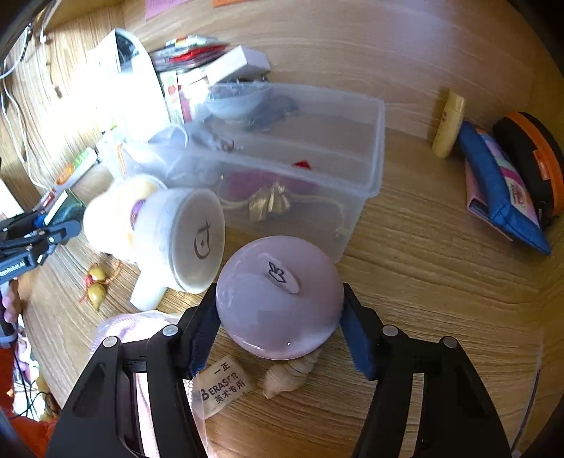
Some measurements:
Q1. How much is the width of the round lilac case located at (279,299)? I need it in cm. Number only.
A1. 5.7

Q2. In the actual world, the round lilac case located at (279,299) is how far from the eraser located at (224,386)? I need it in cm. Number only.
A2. 7.4

